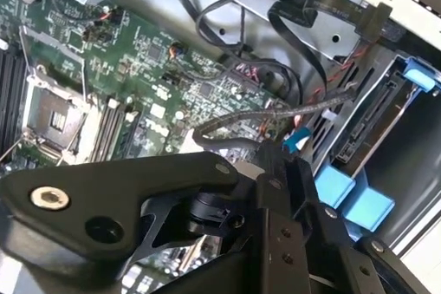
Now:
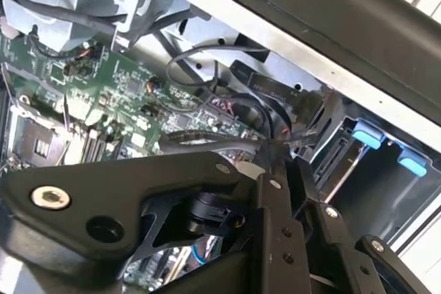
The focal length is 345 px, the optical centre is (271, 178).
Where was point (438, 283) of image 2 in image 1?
out of view
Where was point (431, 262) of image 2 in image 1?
out of view
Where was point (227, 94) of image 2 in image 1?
[252, 59]
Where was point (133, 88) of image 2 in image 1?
[154, 55]
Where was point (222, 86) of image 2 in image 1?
[247, 51]
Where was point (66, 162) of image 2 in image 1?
[82, 136]
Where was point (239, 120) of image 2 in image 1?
[264, 87]
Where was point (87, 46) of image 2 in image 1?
[107, 10]
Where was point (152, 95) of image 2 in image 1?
[174, 62]
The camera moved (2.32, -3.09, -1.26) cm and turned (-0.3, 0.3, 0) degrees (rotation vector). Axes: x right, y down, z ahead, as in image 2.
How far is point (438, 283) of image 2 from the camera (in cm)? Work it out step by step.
In image 1: out of view, so can't triangulate
Depth by eye ~ 41.4 cm
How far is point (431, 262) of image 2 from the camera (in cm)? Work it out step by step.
In image 1: out of view, so can't triangulate
Depth by eye ~ 40.2 cm
